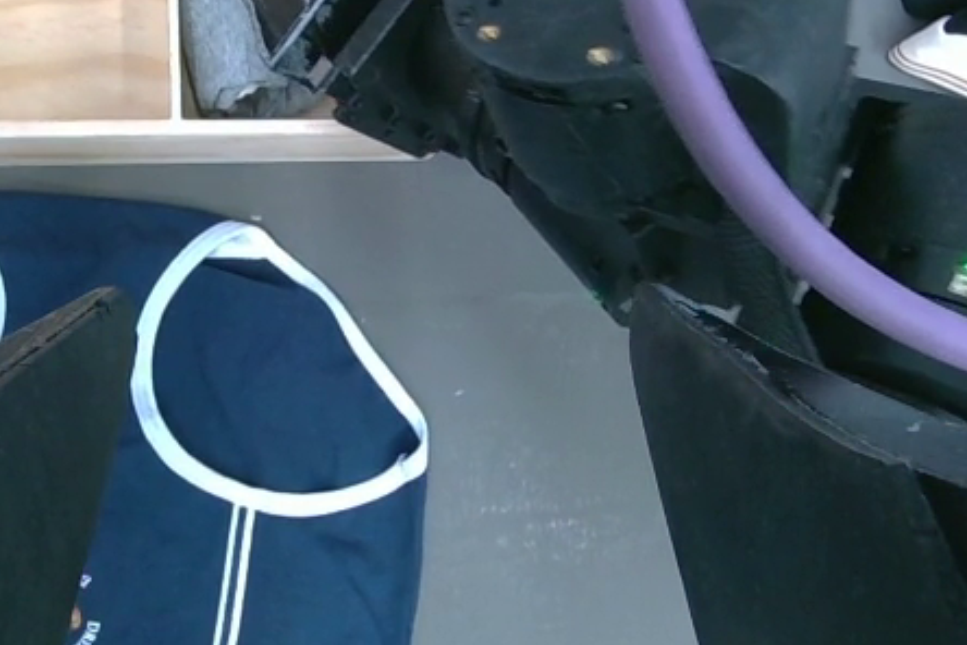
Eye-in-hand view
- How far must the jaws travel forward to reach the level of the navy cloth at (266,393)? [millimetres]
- 88mm
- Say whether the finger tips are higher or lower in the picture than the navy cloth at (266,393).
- higher
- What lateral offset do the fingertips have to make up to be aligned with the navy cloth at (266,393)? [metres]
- left: 0.047m
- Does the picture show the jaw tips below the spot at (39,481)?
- no
